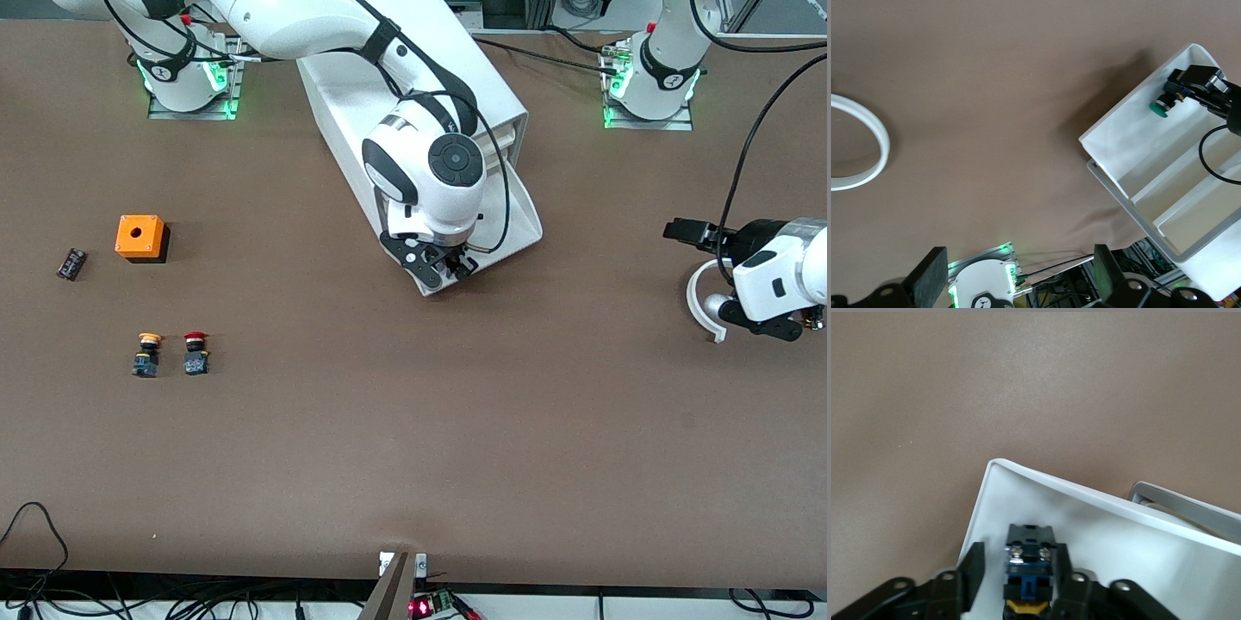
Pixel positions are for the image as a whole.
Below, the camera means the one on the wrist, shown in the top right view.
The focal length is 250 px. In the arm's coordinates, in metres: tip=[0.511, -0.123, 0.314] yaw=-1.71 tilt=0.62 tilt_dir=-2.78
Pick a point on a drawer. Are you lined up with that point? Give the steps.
Drawer: at (1132, 147)
Going straight down, the gripper lands at: (968, 87)
Error right in the image ≈ 0.307 m
Error up in the image ≈ -0.147 m
Image right, in the arm's axes = (cos(yaw), sin(yaw)) = (cos(-1.71), sin(-1.71)) = (-0.139, -0.990)
Image up, in the arm's axes = (-sin(yaw), cos(yaw)) = (0.990, -0.139)
Move = error right × image right + error up × image up = 0.307 × (-0.139, -0.990) + (-0.147) × (0.990, -0.139) = (-0.188, -0.283) m
Target = tip + move = (0.511, -0.123) + (-0.188, -0.283) = (0.323, -0.406) m
Distance to move = √((-0.188)² + (-0.283)²) = 0.340 m
Lined up (within 0.02 m)? 0.340 ≥ 0.02, so no
